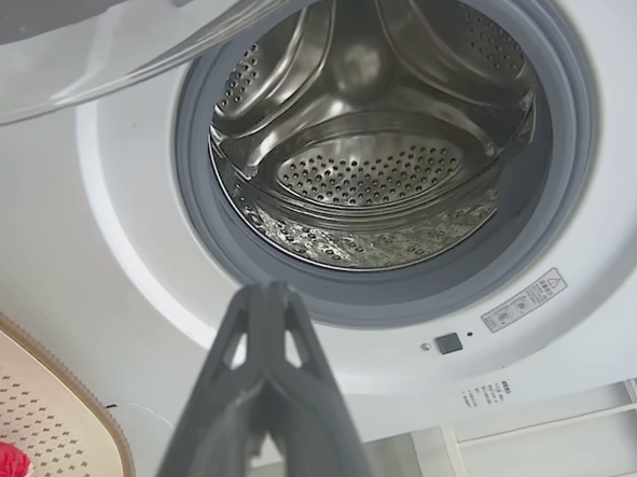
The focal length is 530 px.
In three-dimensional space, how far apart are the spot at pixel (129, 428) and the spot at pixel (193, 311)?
~8.1 inches

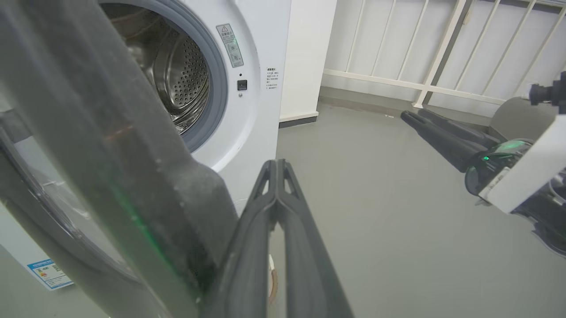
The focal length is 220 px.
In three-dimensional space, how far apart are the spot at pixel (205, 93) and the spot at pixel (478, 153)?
~18.5 inches

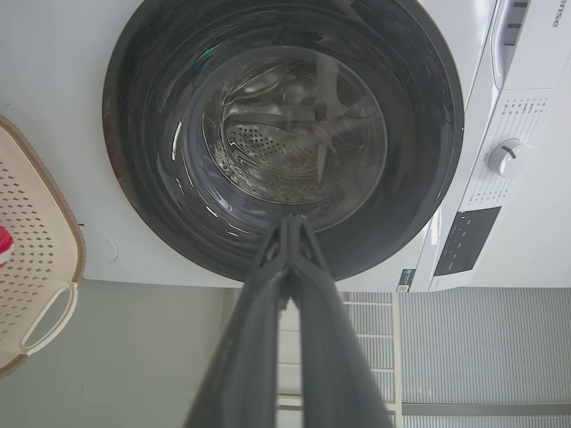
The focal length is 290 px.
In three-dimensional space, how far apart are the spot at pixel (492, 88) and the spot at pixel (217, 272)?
~20.1 inches

